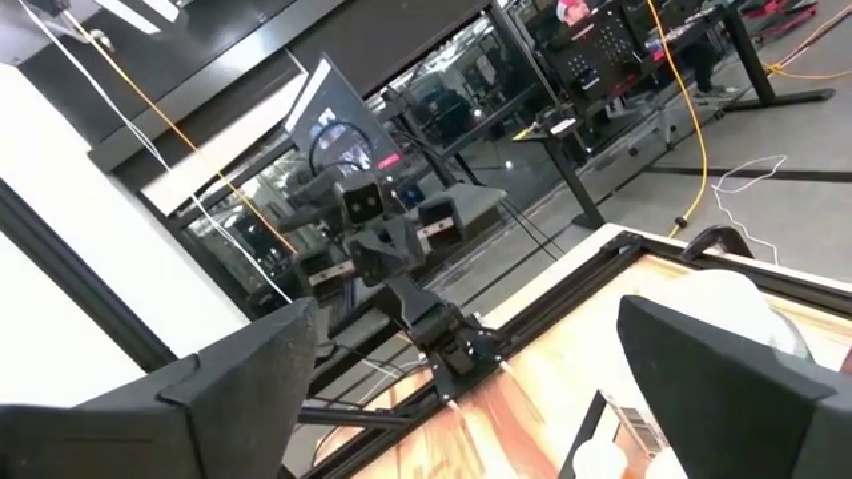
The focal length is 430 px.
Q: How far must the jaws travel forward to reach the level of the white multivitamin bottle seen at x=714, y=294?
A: Approx. 8 centimeters.
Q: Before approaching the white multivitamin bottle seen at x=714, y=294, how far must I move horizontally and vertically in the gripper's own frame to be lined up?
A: The in-plane displacement from the gripper axis to the white multivitamin bottle seen at x=714, y=294 amounts to 12 centimeters to the right and 4 centimeters down.
